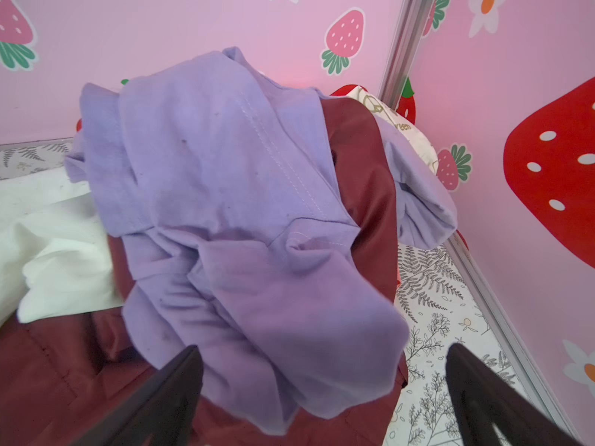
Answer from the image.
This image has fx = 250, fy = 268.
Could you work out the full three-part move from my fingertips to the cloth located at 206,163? The move is 7.9 centimeters left, 4.1 centimeters up and 10.8 centimeters forward.
